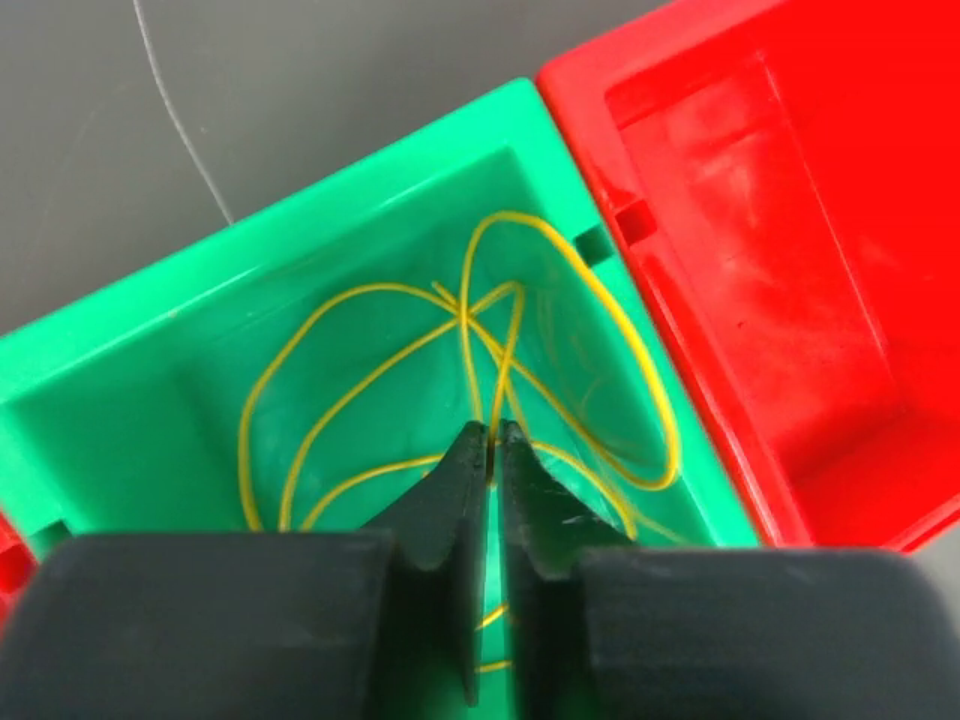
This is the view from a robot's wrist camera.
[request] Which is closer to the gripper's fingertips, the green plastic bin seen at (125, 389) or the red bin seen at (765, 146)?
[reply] the green plastic bin
